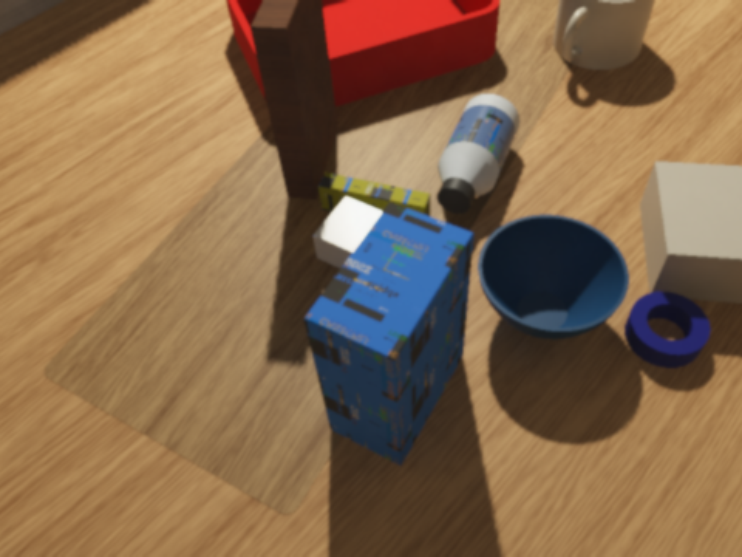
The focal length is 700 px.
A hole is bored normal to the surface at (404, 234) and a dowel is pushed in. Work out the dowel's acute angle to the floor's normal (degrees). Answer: ~0 degrees
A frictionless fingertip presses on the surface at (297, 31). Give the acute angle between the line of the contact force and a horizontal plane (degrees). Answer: ~0 degrees
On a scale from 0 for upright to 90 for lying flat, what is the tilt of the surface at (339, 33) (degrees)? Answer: ~90 degrees
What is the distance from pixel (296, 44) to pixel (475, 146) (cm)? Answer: ~17.1 centimetres
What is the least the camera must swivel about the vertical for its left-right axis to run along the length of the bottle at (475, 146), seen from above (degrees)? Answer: ~67 degrees
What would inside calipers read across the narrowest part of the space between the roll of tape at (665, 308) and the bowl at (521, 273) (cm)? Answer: ~2.1 centimetres
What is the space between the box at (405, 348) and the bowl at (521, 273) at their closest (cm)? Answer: ~2.1 centimetres
